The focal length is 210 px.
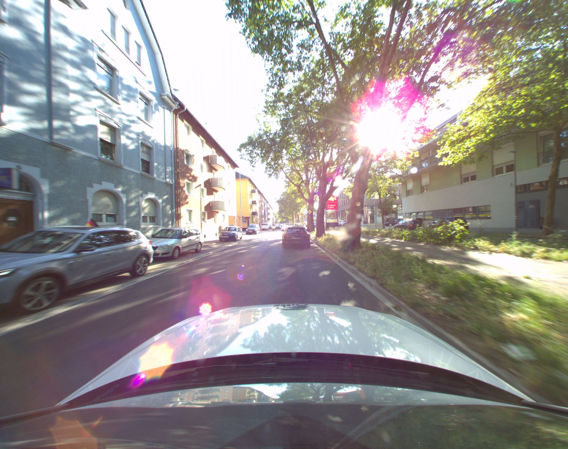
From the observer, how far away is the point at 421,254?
736 cm

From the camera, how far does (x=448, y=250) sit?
8067 millimetres

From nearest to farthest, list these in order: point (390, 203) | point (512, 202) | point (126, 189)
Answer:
point (126, 189) < point (512, 202) < point (390, 203)

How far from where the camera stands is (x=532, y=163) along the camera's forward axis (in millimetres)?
17702

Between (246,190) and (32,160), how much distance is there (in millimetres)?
43027

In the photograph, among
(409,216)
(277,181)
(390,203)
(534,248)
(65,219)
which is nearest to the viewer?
(534,248)

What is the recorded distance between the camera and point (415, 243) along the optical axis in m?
10.9

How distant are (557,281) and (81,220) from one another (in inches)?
615

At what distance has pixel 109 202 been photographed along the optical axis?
453 inches

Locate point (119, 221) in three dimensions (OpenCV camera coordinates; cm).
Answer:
(-954, -11, 1206)

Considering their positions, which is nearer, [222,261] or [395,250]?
[395,250]

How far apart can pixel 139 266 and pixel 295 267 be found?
5134mm

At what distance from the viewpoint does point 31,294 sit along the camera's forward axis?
409 cm

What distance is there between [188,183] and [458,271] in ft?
69.9

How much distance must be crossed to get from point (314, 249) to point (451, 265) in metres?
7.40

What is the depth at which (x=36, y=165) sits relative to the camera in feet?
26.4

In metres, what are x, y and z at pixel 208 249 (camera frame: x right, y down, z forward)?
(-5.15, 1.71, 13.83)

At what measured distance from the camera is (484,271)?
4861 millimetres

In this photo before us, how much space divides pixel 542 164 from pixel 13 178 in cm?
3093

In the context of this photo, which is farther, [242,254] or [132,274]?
[242,254]

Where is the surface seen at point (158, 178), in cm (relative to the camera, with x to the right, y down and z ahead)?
(-950, -322, 1559)

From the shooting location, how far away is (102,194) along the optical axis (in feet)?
36.4

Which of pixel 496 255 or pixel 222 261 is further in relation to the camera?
pixel 222 261
